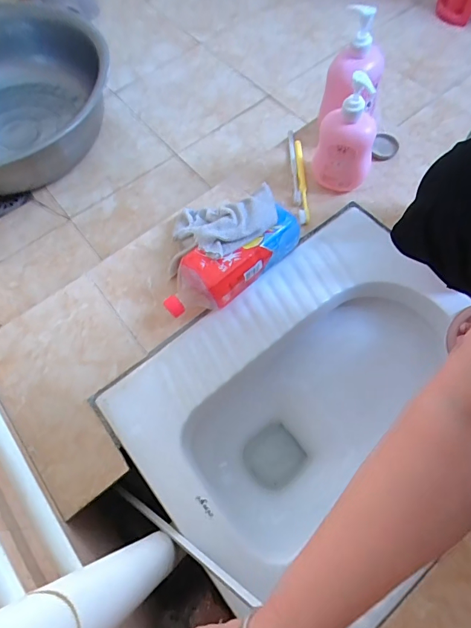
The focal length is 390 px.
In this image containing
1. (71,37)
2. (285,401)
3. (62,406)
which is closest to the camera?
(62,406)

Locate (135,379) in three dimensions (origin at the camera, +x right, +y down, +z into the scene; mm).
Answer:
(-142, 93, 556)

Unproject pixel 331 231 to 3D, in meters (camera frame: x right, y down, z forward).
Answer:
(0.160, -0.137, 0.649)

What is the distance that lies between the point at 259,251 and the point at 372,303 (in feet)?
0.677

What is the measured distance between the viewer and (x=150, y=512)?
52.8 cm

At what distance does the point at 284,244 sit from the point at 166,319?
8.22 inches

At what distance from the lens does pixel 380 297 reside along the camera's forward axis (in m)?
0.613

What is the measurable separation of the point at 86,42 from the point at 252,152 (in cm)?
53.1

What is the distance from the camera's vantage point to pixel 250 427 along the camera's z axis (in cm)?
65.3

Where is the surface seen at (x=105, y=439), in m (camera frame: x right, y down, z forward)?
(-0.172, 0.166, 0.517)

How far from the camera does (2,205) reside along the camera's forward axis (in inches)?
38.87

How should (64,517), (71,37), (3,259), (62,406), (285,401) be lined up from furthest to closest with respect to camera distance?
(71,37) > (3,259) > (285,401) > (62,406) > (64,517)

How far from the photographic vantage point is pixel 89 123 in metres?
0.972

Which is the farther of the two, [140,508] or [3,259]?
[3,259]

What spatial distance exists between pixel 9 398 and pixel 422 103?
1.152 m

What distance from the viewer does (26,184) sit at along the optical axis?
0.955m

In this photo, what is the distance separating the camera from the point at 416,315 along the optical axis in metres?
0.611

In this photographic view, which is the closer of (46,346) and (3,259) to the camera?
(46,346)

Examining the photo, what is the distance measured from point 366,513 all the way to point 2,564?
251mm

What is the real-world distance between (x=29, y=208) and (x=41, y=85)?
1.486ft

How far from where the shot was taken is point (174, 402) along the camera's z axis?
531mm

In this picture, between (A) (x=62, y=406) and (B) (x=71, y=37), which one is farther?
(B) (x=71, y=37)

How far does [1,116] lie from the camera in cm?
116.1
